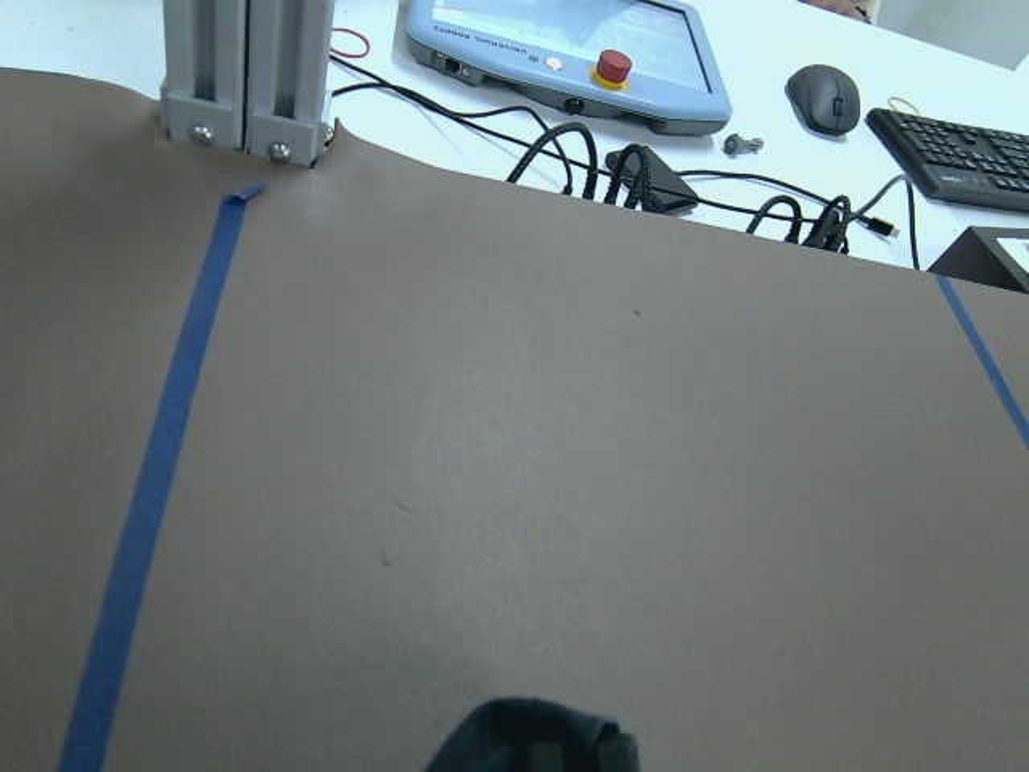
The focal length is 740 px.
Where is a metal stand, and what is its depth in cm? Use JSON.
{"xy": [248, 60], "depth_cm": 30.2}
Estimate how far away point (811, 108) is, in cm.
77.8
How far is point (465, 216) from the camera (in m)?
0.359
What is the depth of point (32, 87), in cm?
32.3
